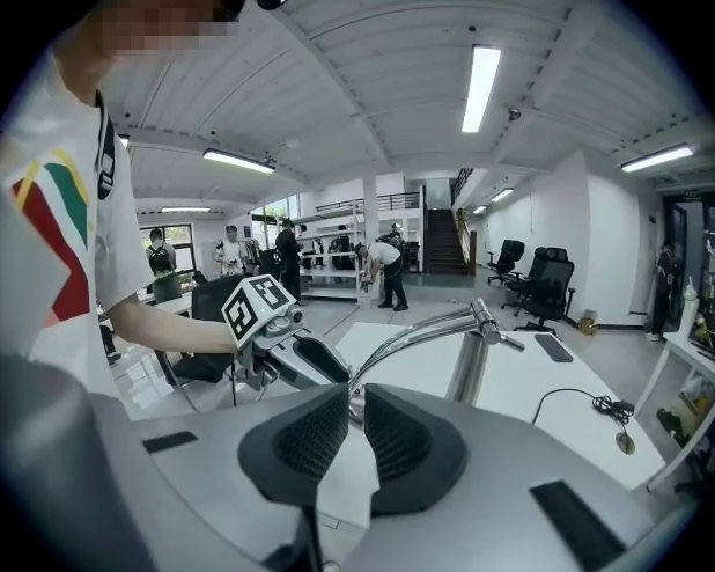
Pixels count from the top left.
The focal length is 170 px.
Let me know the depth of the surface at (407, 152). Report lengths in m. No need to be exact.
I'd say 2.82 metres.

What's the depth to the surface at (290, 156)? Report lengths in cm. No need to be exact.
I'd say 274 centimetres.

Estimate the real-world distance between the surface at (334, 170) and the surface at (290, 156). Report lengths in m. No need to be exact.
I'd say 1.04 metres.

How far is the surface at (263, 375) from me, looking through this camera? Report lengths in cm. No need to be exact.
The camera is 22 centimetres from the surface at (263, 375).

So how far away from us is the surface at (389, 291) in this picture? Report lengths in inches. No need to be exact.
Around 128 inches.

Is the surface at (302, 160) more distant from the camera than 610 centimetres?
No.

